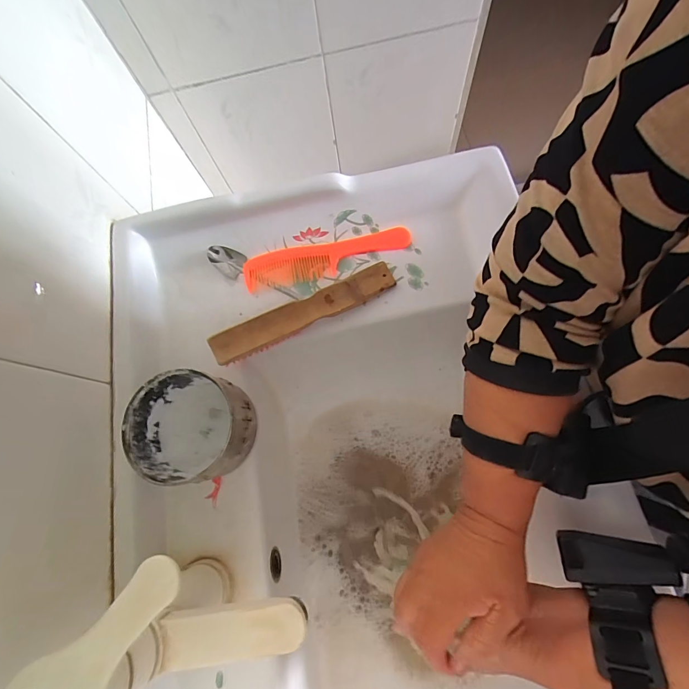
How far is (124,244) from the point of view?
16.68 inches

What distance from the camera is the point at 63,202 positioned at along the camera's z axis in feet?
1.197

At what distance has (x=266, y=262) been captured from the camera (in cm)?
44.2

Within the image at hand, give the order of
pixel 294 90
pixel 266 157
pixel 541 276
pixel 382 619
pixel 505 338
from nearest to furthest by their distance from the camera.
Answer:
pixel 541 276
pixel 505 338
pixel 382 619
pixel 294 90
pixel 266 157

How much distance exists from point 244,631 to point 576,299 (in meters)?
0.300

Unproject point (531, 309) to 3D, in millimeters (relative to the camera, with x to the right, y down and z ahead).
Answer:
(126, -23, 251)

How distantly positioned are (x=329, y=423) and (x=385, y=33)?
575 millimetres

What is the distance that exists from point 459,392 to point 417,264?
0.179 m

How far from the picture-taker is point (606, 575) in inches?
10.48

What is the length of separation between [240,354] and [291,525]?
0.233 meters

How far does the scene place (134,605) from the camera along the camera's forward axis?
19.2 centimetres

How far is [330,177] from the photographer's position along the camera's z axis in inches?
16.86

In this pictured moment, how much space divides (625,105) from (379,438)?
15.77 inches

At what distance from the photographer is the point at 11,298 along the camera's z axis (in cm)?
33.3

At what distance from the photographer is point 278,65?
57.6cm

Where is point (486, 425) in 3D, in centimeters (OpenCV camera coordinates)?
(11.0, 6.3, 28.8)

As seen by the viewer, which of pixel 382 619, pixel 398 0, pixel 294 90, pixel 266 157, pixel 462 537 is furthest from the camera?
pixel 266 157

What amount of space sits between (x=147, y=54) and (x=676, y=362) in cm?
68.8

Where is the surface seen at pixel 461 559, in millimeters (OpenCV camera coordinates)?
(88, 161, 278)

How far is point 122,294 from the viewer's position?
412mm

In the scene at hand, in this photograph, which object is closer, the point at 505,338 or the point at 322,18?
the point at 505,338

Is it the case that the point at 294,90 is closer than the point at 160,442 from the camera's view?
No
